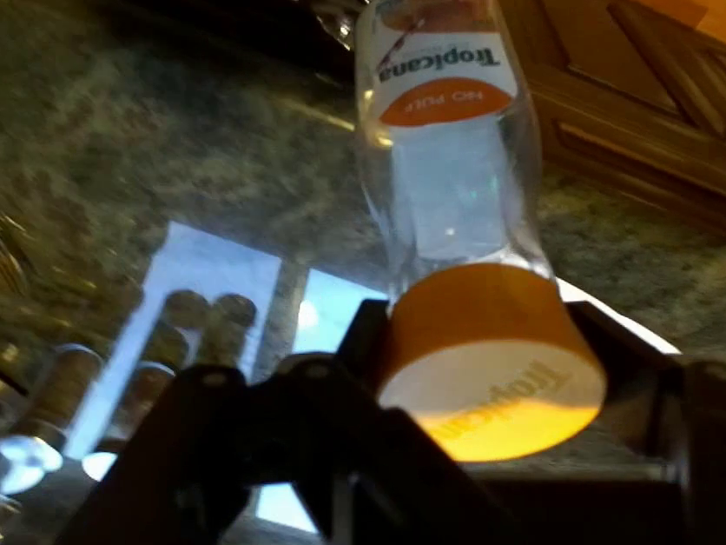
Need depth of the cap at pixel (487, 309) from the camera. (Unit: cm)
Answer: About 13.6 cm
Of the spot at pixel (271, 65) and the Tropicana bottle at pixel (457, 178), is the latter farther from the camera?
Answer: No
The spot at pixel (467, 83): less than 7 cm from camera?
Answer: No
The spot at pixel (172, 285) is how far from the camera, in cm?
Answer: About 46.0 cm
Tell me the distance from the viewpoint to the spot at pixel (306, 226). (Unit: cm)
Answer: About 41.6 cm
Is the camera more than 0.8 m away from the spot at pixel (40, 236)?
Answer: No
